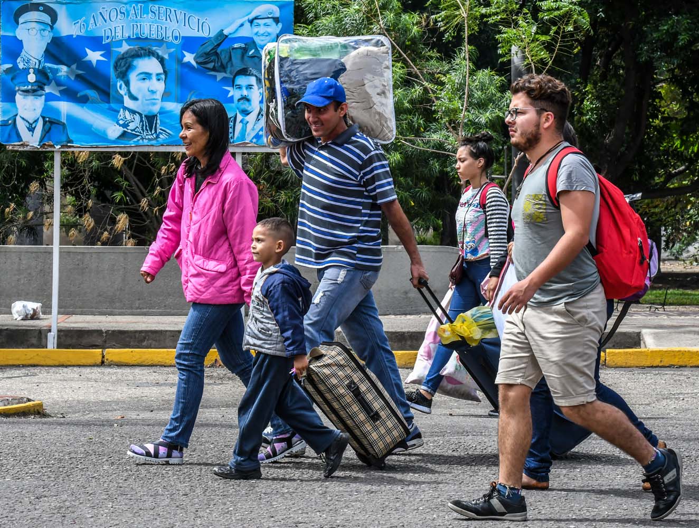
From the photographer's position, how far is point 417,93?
102 feet

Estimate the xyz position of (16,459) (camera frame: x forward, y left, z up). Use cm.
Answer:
(979, 166, -98)

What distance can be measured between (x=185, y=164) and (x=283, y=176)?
21.5 m

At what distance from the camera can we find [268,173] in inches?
1253

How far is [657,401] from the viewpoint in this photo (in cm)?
1468

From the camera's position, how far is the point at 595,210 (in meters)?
7.46

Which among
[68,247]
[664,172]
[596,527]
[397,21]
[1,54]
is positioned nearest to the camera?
[596,527]

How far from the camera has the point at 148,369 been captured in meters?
18.5

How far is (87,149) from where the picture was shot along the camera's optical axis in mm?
20375

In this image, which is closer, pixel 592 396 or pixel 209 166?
pixel 592 396

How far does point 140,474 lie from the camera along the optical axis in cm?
921

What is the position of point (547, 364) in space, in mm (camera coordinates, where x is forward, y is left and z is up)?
(7512, -761, -384)

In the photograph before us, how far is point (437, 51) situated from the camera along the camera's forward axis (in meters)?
41.3

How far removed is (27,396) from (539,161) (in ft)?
26.8

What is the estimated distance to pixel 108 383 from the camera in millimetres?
16578

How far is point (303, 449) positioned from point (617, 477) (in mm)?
1698

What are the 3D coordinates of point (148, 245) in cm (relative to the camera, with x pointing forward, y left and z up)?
(3425, 352, 33)

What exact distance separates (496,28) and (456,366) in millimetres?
21103

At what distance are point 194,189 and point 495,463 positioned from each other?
81.5 inches

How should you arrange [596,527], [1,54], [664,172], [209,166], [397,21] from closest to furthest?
[596,527] → [209,166] → [1,54] → [397,21] → [664,172]

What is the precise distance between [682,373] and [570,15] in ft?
27.9

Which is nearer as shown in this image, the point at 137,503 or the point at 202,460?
the point at 137,503

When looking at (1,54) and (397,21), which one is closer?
(1,54)
